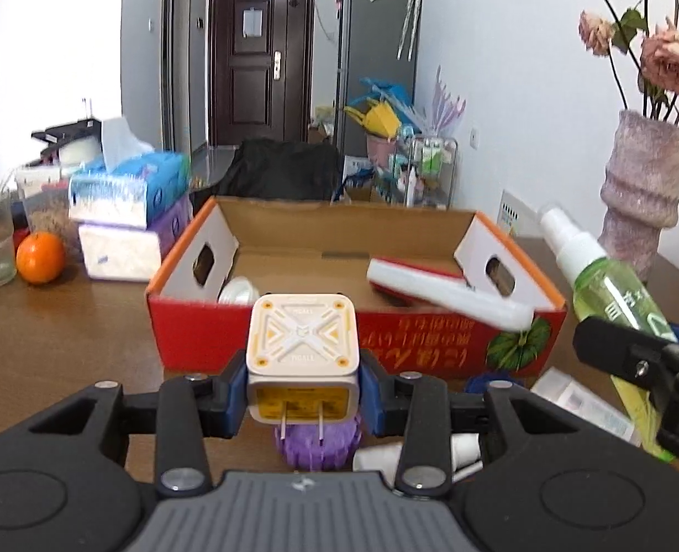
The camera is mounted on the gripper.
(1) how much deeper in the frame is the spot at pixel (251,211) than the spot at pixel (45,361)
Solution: roughly 18.7 centimeters
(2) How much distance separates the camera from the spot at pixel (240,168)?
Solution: roughly 167.3 centimeters
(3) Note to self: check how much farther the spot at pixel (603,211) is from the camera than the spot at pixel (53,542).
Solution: roughly 87.2 centimeters
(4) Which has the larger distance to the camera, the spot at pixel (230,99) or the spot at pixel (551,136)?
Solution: the spot at pixel (230,99)
